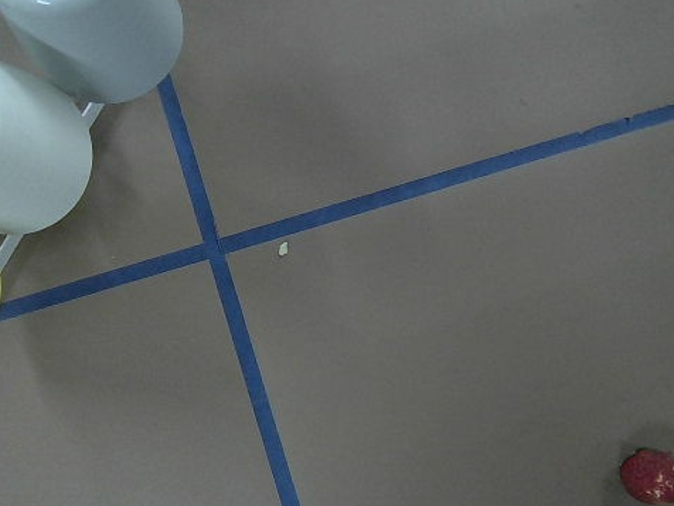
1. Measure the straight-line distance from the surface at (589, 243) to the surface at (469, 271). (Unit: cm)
around 7.6 cm
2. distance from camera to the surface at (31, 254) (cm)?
around 38.7 cm
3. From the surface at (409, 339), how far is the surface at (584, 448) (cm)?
around 12.3 cm
